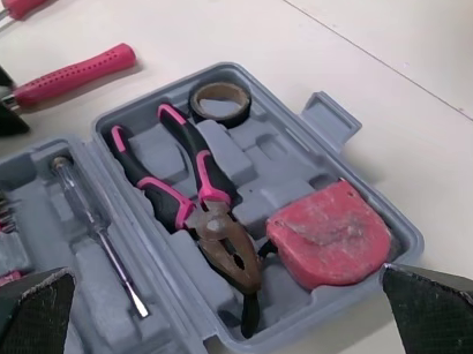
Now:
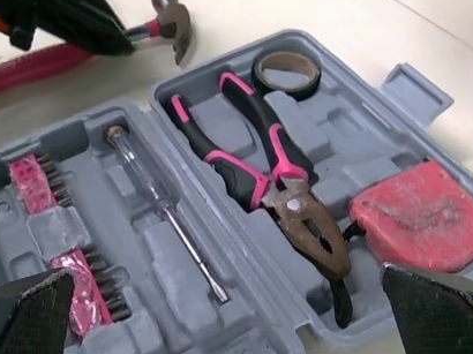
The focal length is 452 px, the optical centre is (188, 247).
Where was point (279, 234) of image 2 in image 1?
[198, 253]
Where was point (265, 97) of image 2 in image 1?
[197, 126]
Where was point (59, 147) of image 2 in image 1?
[9, 177]
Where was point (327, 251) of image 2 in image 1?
[239, 268]
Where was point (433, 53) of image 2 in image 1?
[360, 79]
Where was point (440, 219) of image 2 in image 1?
[344, 235]
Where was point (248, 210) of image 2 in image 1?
[172, 231]
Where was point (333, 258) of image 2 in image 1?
[245, 274]
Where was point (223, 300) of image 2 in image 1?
[143, 315]
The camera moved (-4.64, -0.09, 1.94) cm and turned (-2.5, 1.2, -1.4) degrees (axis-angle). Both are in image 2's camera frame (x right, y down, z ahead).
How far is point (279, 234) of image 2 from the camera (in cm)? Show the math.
Same point in image 1: (198, 253)
Lens distortion: small
Corrected for the turn = (198, 253) rotated by (2.5, -1.2, 1.4) degrees = (189, 233)
Disparity in x = 189 - 279 = -90 px
Pixels from centre = 189 - 188 = 1 px
Depth = (focal length * move right - pixels from centre * move ahead) / disparity = (452 * (-4.64) - 1 * 1.94) / (-90) = (-2097.28 - 1.94) / (-90) = -2099.22 / (-90) = 23.3 cm
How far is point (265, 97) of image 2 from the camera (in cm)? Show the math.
Same point in image 1: (197, 126)
Lens distortion: small
Corrected for the turn = (197, 126) rotated by (2.5, -1.2, 1.4) degrees = (191, 105)
Disparity in x = 191 - 265 = -74 px
Pixels from centre = 191 - 188 = 3 px
Depth = (focal length * move right - pixels from centre * move ahead) / disparity = (452 * (-4.64) - 3 * 1.94) / (-74) = (-2097.28 - 5.82) / (-74) = -2103.1 / (-74) = 28.4 cm
